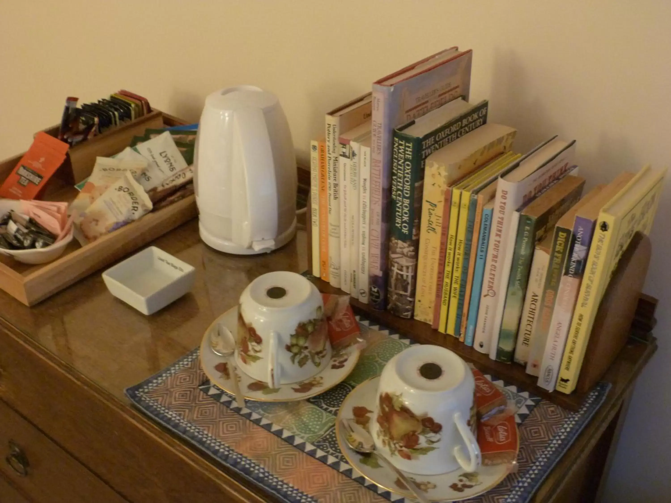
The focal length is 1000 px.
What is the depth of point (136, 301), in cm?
97.1
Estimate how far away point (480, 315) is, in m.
0.902
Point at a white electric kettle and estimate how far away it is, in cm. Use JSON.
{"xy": [245, 172], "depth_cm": 99.9}
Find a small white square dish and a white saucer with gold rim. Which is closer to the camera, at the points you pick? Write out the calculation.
Small white square dish: at (149, 280), depth: about 102.3 cm
White saucer with gold rim: at (262, 387), depth: about 87.1 cm
Depths: 87.1 < 102.3
Answer: white saucer with gold rim
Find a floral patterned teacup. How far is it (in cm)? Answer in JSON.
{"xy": [427, 412], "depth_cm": 77.0}
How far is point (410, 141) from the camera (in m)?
0.862
